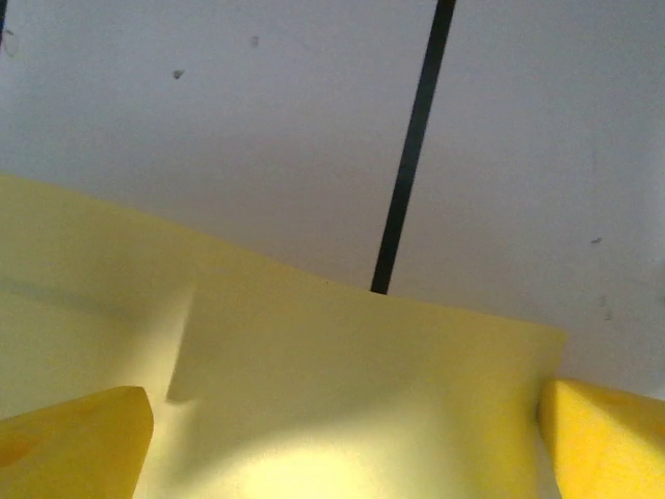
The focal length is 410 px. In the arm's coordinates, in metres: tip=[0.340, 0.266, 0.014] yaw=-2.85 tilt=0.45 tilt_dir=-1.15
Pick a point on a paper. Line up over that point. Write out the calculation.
Paper: pixel (344, 395)
Going straight down, the gripper lands at: (341, 401)
Gap right in the image ≈ 0.002 m
Gap up in the image ≈ 0.002 m
Image right, in the arm's axes = (cos(yaw), sin(yaw)) = (cos(-2.85), sin(-2.85)) = (-0.958, -0.287)
Image up, in the arm's axes = (-sin(yaw), cos(yaw)) = (0.287, -0.958)
Move = gap right · image right + gap up · image up = 0.002 · (-0.958, -0.287) + 0.002 · (0.287, -0.958) = (-0.001, -0.002) m
Target = tip + move = (0.340, 0.266) + (-0.001, -0.002) = (0.339, 0.264) m
Distance to move = √((-0.001)² + (-0.002)²) = 0.002 m
Already lined up (within 0.02 m)? 0.002 < 0.02, so yes
